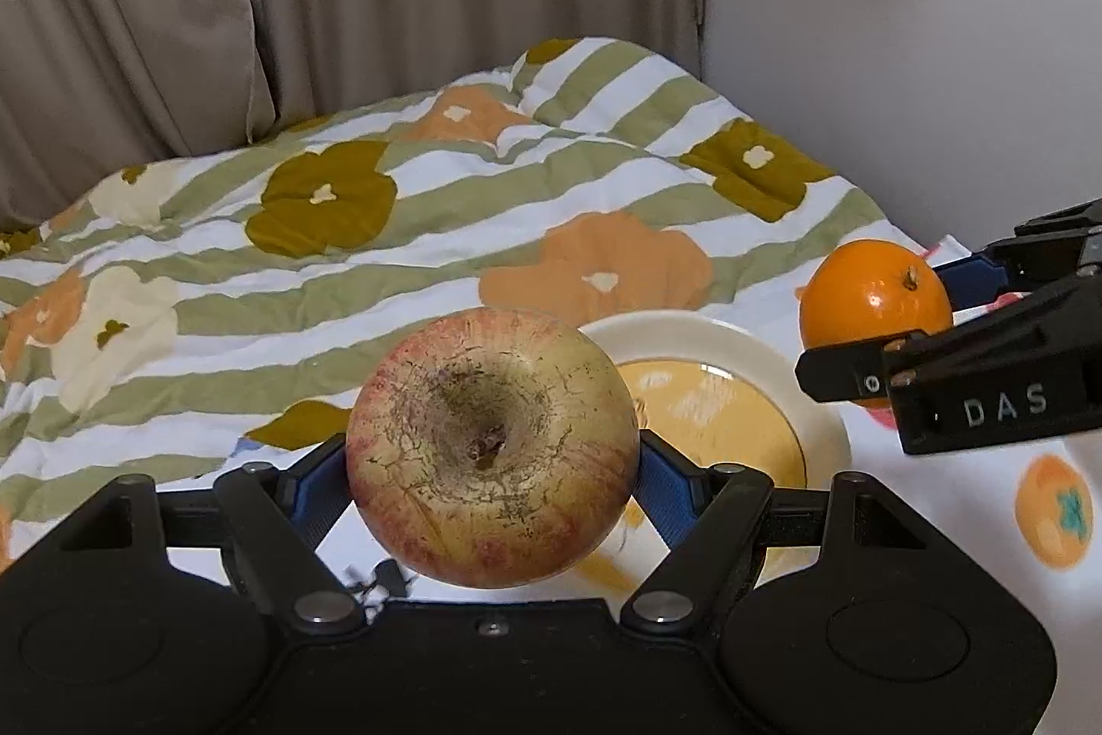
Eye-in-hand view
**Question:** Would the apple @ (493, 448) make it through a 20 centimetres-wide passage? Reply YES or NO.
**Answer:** YES

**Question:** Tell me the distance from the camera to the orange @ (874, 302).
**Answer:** Roughly 15.3 centimetres from the viewpoint.

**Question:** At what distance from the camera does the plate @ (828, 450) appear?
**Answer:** About 27.4 centimetres.

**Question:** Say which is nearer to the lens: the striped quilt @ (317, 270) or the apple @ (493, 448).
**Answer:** The nearer one is the apple.

